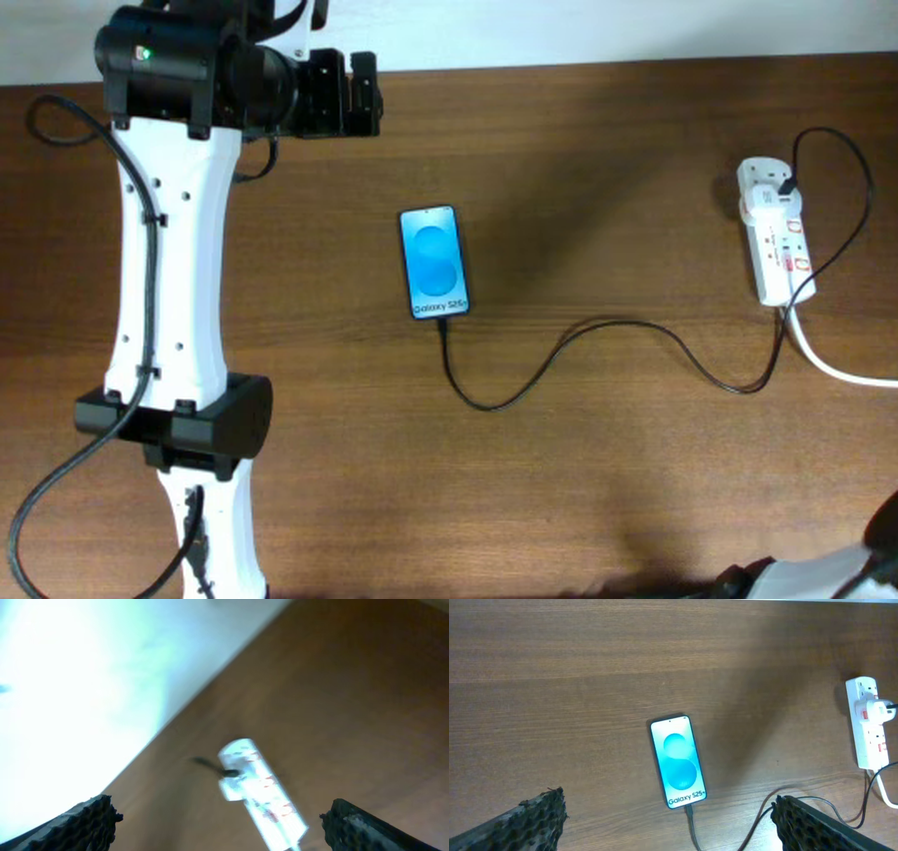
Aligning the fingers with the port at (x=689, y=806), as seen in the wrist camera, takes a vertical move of 10 inches down.
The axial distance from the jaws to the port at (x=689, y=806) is 9 inches.
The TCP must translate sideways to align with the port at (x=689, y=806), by 1 inch to the right.
